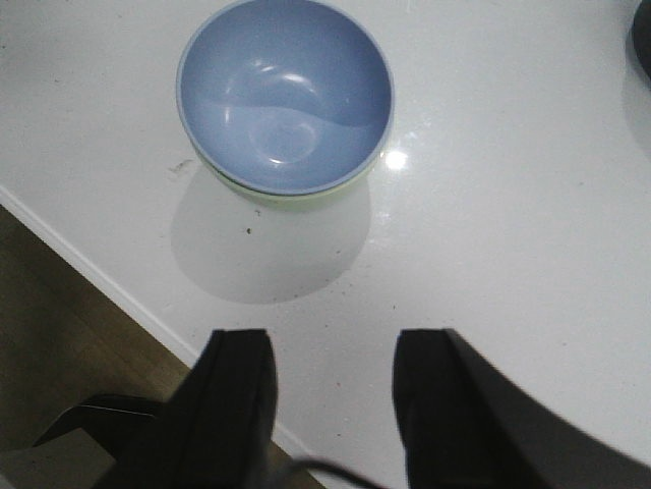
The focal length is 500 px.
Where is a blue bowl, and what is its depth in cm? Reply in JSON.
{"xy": [286, 99], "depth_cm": 36.9}
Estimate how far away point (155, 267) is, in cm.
34.3
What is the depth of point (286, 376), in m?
0.314
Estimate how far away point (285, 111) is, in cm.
36.9
